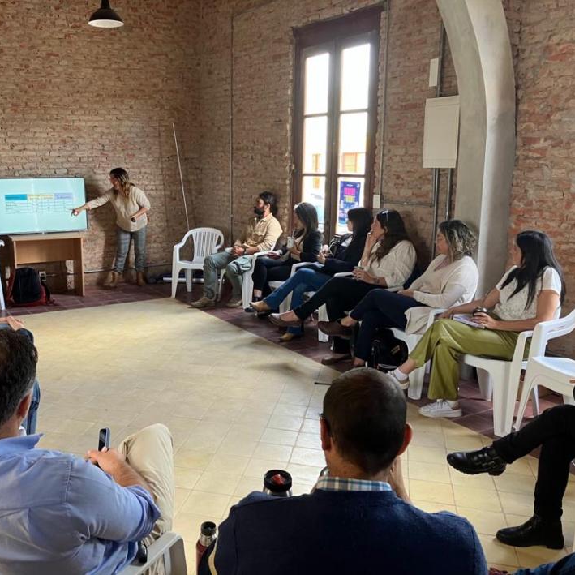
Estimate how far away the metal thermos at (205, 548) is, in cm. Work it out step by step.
Opposite edges: (208, 521), (202, 574)
Real span across the line of sight: about 16.7 cm
Span in pixels = sqrt((208 - 202)^2 + (574 - 521)^2) = 53 px
Focal length: about 640 px
Distance = focal length * real span / span in pixels = 640 * 16.7 / 53 = 201.7 cm
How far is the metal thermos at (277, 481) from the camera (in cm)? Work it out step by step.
Opposite edges: (263, 483), (292, 483)
Real span across the line of sight: about 8.5 cm
Span in pixels = 292 - 263 = 29 px
Distance = focal length * real span / span in pixels = 640 * 8.5 / 29 = 187.6 cm
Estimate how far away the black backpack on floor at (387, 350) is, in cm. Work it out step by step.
Opposite edges: (387, 328), (387, 372)
Real span across the line of sight: about 31.6 cm
Span in pixels = 372 - 328 = 44 px
Distance = focal length * real span / span in pixels = 640 * 31.6 / 44 = 459.6 cm
